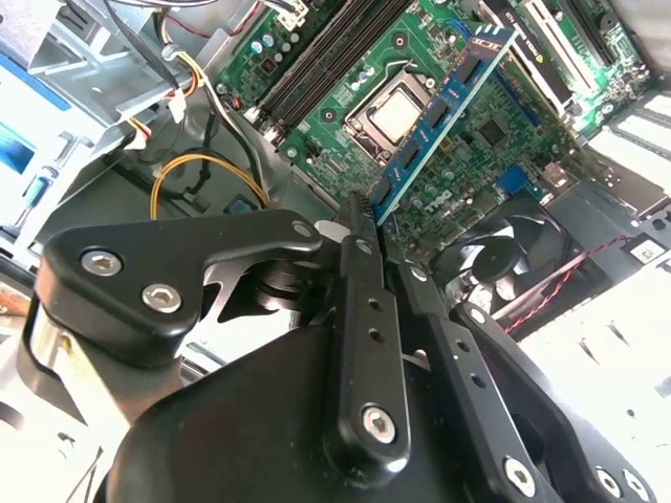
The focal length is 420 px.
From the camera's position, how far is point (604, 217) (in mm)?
273

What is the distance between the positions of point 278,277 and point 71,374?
5.4 centimetres

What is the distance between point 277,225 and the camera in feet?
0.374

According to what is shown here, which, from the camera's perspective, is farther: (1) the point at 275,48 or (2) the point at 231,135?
(2) the point at 231,135

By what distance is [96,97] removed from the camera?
0.195 meters

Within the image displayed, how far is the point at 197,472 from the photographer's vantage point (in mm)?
55

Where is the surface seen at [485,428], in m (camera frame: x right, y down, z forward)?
(0.026, 0.031, 0.072)

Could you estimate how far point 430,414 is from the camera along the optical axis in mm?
81

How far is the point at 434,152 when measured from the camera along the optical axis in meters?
0.344

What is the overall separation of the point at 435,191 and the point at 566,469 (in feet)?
0.962

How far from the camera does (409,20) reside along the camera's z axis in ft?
0.966

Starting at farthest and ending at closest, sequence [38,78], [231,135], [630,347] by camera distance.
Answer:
[630,347] > [231,135] > [38,78]

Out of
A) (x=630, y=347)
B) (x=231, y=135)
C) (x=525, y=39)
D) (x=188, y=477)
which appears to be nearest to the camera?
(x=188, y=477)

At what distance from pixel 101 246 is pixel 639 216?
29.4cm

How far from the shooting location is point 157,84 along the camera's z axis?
245mm

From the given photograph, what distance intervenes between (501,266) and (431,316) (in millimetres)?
192

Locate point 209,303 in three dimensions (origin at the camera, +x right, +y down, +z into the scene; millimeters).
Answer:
(-30, 13, 100)

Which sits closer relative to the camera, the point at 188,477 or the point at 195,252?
the point at 188,477

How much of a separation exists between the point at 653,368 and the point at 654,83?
345mm

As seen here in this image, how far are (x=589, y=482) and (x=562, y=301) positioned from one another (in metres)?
0.188

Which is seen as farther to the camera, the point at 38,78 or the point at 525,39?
the point at 525,39

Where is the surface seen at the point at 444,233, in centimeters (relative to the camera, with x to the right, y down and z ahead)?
(10.2, -1.4, 38.5)

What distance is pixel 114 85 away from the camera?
0.215 metres
